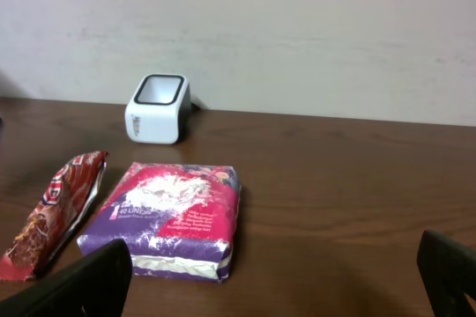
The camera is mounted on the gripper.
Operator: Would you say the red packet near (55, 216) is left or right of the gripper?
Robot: Left.
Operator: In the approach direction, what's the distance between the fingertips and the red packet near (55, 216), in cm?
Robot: Roughly 15.7 cm.
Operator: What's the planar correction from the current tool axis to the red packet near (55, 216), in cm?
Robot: Left by 21.0 cm, down by 9.8 cm.
